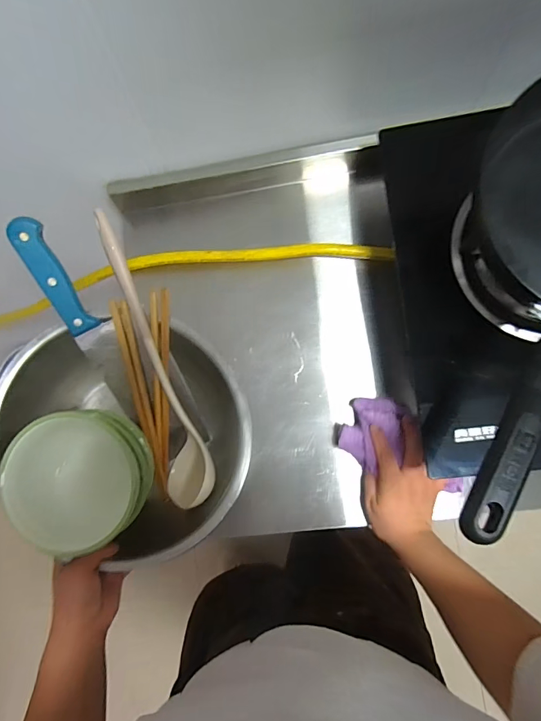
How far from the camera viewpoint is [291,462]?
543 mm

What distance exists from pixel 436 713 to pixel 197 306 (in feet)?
1.645

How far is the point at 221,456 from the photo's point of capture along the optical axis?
493 millimetres

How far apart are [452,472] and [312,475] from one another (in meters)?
0.176

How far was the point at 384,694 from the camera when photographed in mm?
221

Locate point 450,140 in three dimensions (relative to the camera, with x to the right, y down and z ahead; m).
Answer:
(0.181, -0.216, 0.473)

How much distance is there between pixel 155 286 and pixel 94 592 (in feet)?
1.267

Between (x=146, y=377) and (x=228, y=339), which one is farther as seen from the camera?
(x=228, y=339)

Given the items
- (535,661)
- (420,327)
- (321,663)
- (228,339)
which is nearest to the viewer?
(321,663)

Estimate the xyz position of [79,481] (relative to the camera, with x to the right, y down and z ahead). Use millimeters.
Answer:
(-203, 132, 410)

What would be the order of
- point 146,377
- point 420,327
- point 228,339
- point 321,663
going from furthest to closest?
point 228,339 → point 420,327 → point 146,377 → point 321,663

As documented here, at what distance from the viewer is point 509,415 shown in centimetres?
33.1

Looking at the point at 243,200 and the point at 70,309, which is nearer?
the point at 70,309

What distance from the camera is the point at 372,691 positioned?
0.737 ft

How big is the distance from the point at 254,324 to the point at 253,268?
0.253ft

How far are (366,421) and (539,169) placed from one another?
0.294 meters

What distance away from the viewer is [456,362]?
1.607 feet

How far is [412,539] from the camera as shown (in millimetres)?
446

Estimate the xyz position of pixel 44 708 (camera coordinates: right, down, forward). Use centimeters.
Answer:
(-19.3, 29.9, 30.2)

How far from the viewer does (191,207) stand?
35.24 inches

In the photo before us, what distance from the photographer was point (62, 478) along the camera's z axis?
39.4cm

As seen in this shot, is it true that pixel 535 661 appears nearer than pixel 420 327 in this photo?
Yes

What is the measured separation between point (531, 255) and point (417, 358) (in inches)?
5.91
